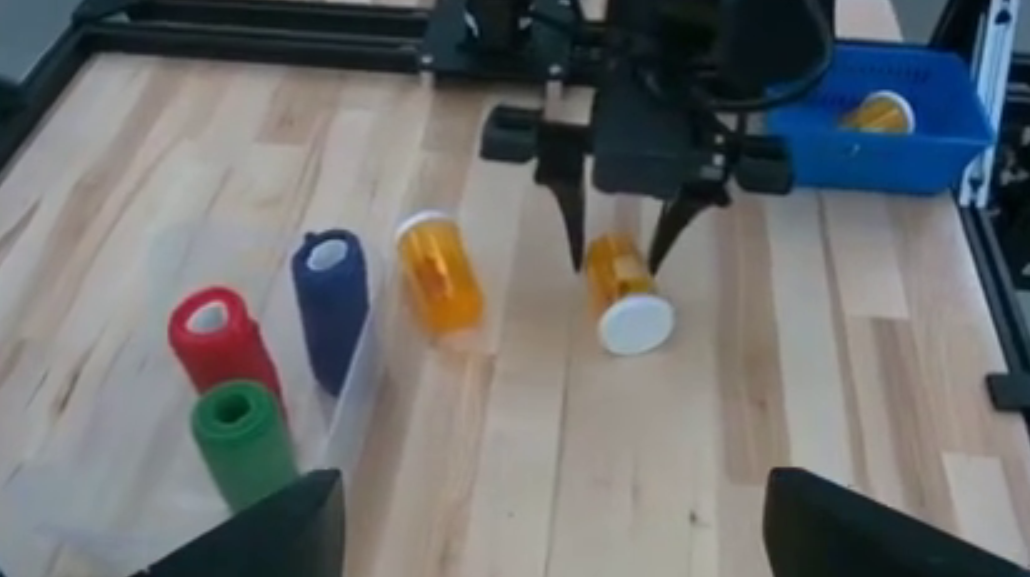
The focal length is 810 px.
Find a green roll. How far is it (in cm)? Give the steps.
Location: (241, 430)
Opposite edges: (206, 458), (283, 423)
Apparent size = sqrt((283 - 206)^2 + (458 - 423)^2) = 85 px
True size ≈ 3.7 cm
Depth = focal length * true size / apparent size = 810 * 3.7 / 85 = 35.3 cm
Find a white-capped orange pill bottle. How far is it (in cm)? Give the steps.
Location: (433, 261)
Opposite edges: (418, 213), (457, 332)
Apparent size = sqrt((457 - 418)^2 + (332 - 213)^2) = 125 px
True size ≈ 8.2 cm
Depth = focal length * true size / apparent size = 810 * 8.2 / 125 = 53.1 cm
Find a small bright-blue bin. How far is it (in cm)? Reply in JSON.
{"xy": [913, 166], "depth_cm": 61.1}
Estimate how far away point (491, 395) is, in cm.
50.8
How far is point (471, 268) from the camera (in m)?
0.541
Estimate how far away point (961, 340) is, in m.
0.540
